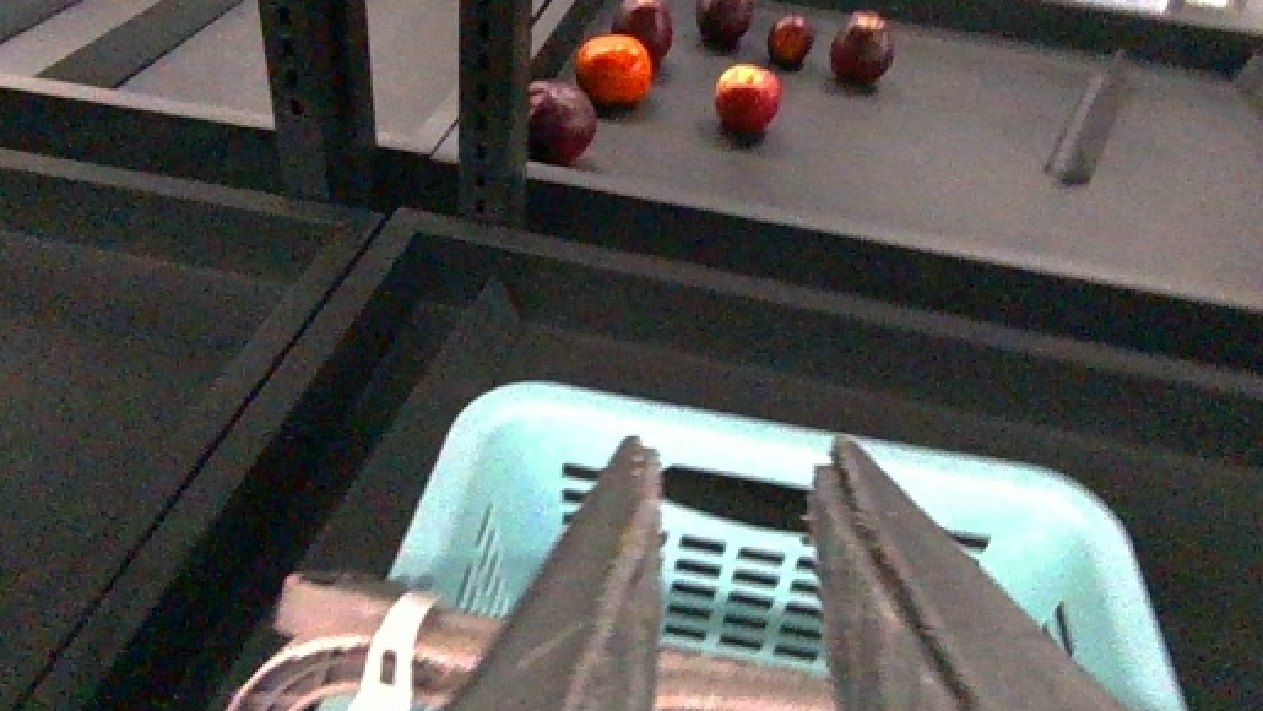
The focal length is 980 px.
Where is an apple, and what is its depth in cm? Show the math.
Location: (746, 91)
Edge pixels: (747, 64), (747, 136)
Apparent span = 136 - 64 = 72 px
Real span ≈ 8.0 cm
Distance = focal length * real span / apparent span = 980 * 8.0 / 72 = 108.9 cm
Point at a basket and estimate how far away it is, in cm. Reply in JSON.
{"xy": [528, 447], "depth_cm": 44.3}
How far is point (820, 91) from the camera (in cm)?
122.9
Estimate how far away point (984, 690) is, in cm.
6.2
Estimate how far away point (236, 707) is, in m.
0.22
